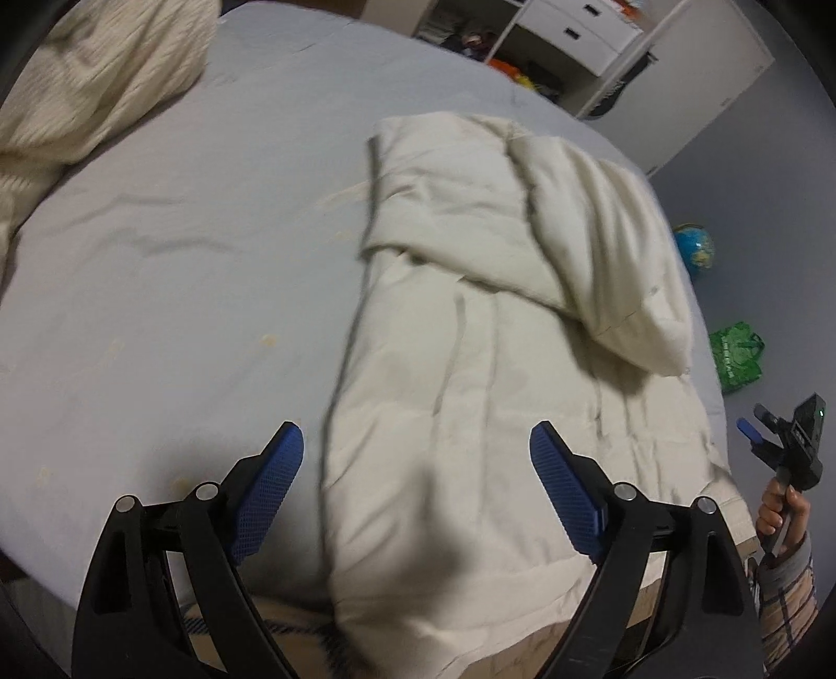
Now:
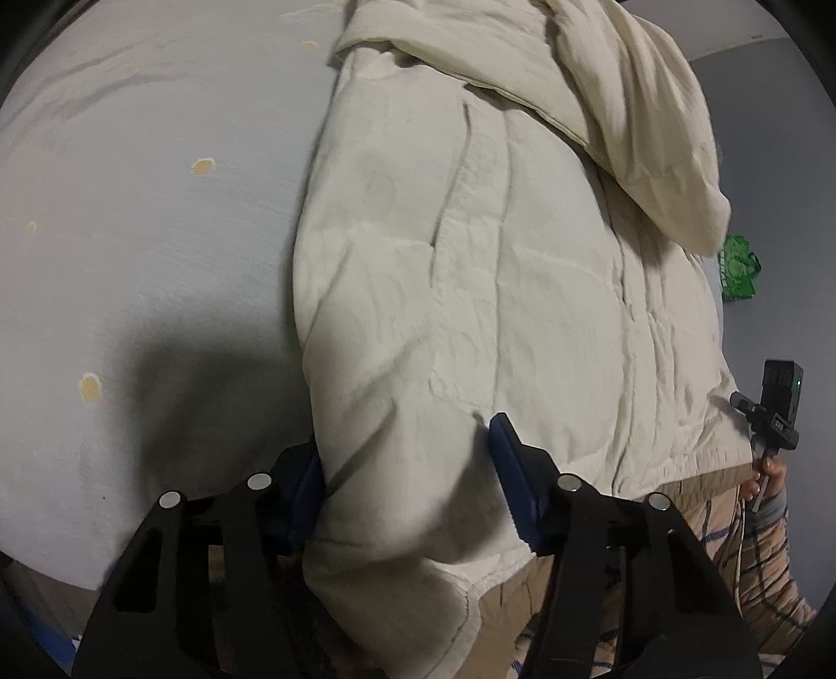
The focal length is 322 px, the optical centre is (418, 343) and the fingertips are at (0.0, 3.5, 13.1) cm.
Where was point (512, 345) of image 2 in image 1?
[493, 480]
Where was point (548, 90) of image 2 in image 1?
[526, 269]
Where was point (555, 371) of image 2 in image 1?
[533, 497]
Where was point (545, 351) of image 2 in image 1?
[520, 483]
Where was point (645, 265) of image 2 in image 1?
[624, 395]
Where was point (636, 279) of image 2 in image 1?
[614, 410]
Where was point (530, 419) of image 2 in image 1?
[507, 531]
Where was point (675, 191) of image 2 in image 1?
[633, 335]
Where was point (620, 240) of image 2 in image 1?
[598, 381]
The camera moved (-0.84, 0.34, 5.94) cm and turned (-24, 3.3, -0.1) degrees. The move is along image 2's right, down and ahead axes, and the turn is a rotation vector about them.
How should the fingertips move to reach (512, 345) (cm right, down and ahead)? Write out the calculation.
In image 1: (493, 480)
Lens distortion: too large to triangulate
Depth by eye ≈ 13.9 cm
Right of the camera = (x - centre x) * depth / focal length = (512 - 418) * 13.9 / 322 = 4.1 cm
Down from the camera = (y - centre y) * depth / focal length = (345 - 343) * 13.9 / 322 = 0.1 cm
Offset = (right, down, depth) - fingertips = (4.1, 0.1, 13.9) - (0.0, 3.5, 13.1) = (4.1, -3.4, 0.8) cm
Between the fingers? no
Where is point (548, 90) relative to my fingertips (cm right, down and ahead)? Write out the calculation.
In image 1: (526, 269)
Lens distortion: too large to triangulate
Depth by eye ≈ 16.5 cm
Right of the camera ≈ 9.5 cm
Down from the camera ≈ -18.4 cm
Offset = (right, down, depth) - fingertips = (9.5, -18.4, 16.5) - (0.0, 3.5, 13.1) = (9.5, -21.9, 3.4) cm
Between the fingers? no
